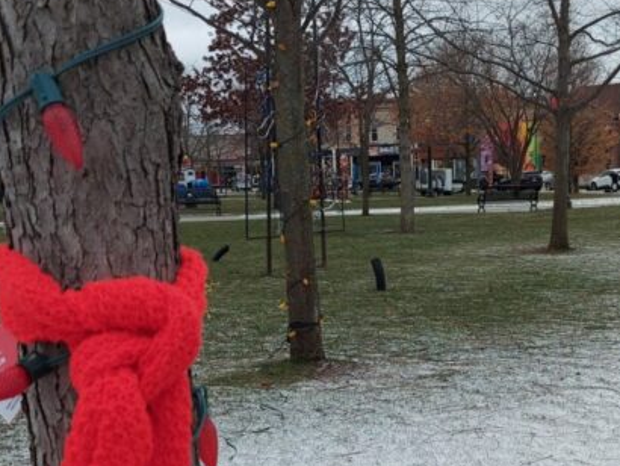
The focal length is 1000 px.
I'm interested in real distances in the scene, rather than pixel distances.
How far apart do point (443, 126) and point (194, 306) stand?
5518 centimetres

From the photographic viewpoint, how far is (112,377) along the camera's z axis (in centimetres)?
137

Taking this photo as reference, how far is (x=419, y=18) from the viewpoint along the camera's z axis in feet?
51.8

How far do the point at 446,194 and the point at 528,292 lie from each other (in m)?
42.5

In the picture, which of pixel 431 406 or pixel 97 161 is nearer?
pixel 97 161

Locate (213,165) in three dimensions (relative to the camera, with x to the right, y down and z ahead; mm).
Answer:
(-4801, -3298, 52002)

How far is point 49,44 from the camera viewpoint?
1501 millimetres

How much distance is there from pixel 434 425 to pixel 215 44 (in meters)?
19.5

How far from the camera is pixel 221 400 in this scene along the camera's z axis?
6.88 m

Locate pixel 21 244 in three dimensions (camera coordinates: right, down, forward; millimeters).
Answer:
(-428, 20, 1537)

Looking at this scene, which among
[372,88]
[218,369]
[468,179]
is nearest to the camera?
[218,369]

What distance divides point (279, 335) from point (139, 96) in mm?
8215

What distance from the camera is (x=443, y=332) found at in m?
9.49

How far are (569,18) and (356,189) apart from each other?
142 feet

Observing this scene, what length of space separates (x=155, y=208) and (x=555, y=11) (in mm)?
15952

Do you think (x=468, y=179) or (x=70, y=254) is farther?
(x=468, y=179)

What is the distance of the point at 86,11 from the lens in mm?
1506

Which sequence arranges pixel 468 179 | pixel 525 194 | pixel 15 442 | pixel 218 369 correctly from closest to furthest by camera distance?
pixel 15 442
pixel 218 369
pixel 525 194
pixel 468 179

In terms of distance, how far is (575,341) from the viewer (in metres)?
8.66

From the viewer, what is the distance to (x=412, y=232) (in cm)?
2335

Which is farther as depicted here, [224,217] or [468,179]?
[468,179]

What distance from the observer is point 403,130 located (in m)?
23.2

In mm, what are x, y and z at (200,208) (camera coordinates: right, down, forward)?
(-4288, -913, 40373)
